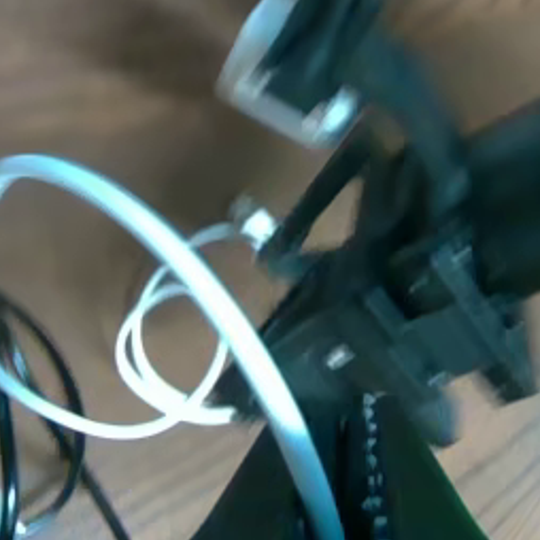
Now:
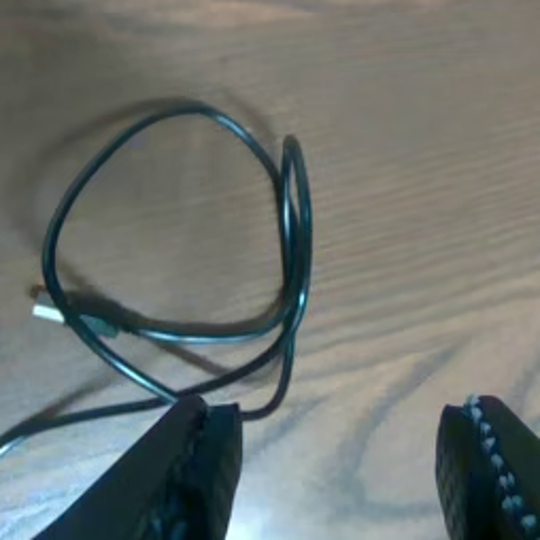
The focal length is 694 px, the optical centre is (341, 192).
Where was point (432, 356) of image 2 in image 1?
hidden
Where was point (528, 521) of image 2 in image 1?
on the gripper
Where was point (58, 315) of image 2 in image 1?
out of view
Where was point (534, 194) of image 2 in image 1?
hidden
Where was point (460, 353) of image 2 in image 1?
hidden
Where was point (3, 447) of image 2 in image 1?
out of view
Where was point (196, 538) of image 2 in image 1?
on the gripper
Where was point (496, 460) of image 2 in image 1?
on the gripper
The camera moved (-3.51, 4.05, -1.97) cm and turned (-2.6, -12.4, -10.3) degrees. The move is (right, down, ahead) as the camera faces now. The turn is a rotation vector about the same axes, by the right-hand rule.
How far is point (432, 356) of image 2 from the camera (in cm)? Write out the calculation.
Match in image 1: hidden, so can't triangulate
Depth ≈ 33.8 cm
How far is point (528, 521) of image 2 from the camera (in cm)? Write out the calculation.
Match in image 1: it moves with the camera, so can't triangulate
Depth ≈ 6.5 cm
